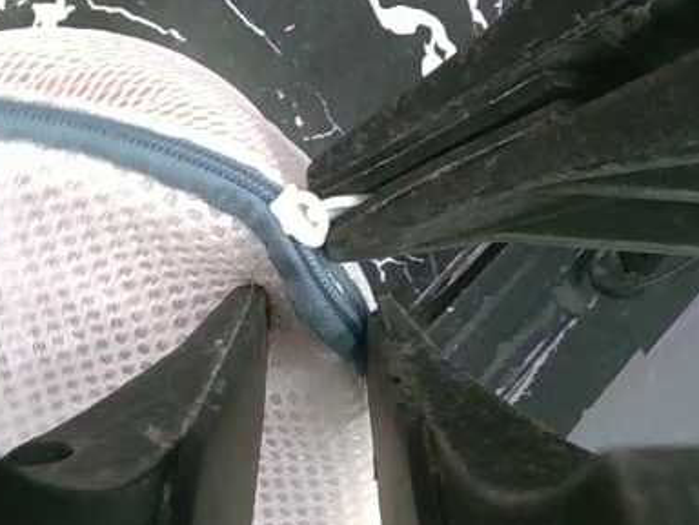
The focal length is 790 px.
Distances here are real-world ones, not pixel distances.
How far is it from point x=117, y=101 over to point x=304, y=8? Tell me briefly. Somewhere around 0.181 meters.
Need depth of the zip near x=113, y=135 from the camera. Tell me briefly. Somewhere near 0.124 meters.
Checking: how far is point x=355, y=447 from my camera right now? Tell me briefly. The camera is 0.157 meters from point x=355, y=447.
